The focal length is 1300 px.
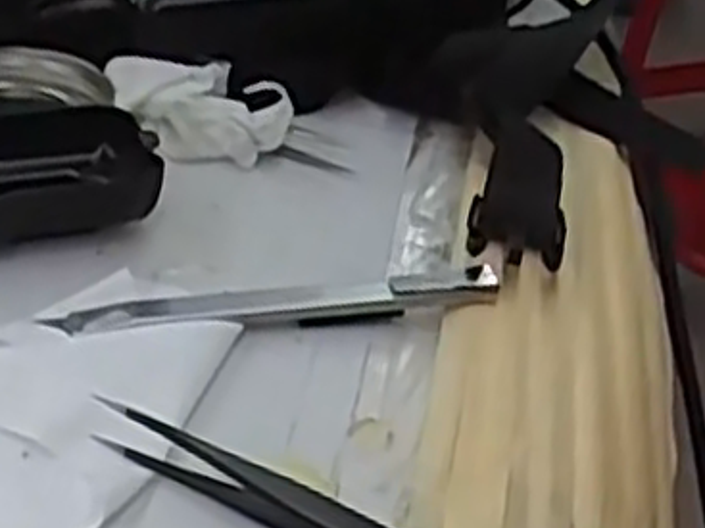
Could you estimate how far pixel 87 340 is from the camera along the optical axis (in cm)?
36.2

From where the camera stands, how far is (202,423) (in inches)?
13.61

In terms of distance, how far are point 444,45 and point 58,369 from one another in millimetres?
203

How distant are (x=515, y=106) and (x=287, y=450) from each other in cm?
17.8

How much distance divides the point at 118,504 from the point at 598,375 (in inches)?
5.62

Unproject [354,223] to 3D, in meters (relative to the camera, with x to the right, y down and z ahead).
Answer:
(0.000, -0.014, 0.436)

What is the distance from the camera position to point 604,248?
421 mm

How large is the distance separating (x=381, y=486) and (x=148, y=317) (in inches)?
3.38

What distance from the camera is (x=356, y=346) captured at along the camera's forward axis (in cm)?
38.3

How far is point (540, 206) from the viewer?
0.425 meters

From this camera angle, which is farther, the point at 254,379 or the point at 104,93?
the point at 104,93

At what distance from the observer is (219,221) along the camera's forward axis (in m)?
0.429

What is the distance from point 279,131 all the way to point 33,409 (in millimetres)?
161

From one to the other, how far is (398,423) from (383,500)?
0.089 ft

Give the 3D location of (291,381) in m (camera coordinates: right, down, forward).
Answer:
(-0.017, 0.032, 0.366)

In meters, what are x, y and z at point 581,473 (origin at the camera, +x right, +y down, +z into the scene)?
(0.057, 0.052, 0.340)

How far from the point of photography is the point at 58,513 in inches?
12.28

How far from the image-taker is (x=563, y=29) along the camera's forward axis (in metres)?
0.530

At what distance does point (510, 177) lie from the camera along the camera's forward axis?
0.426 m
